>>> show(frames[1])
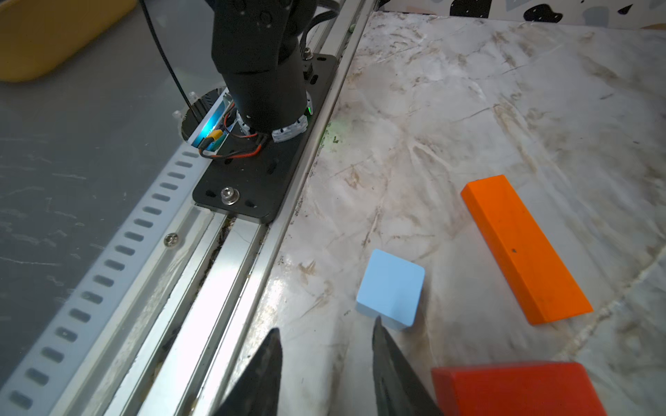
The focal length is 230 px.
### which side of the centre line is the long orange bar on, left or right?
right

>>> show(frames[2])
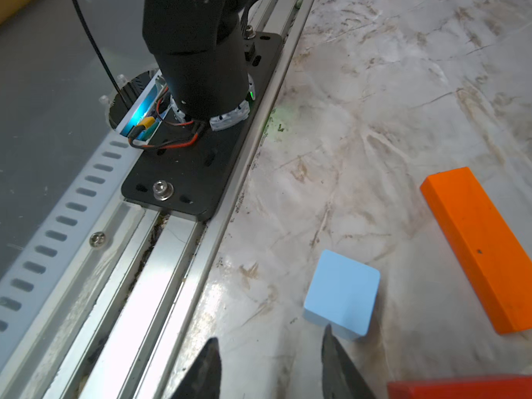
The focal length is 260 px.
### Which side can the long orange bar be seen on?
right

